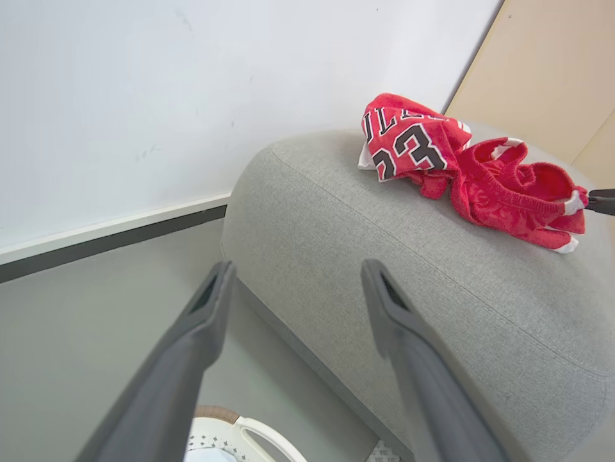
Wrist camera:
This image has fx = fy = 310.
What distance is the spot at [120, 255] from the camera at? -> Approximately 62.2 centimeters.
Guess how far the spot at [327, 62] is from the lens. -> Roughly 79.5 centimeters from the viewpoint.
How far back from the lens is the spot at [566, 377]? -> It's roughly 30.0 centimeters from the lens.
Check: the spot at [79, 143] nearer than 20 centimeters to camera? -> nope
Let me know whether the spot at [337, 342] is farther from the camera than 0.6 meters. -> nope
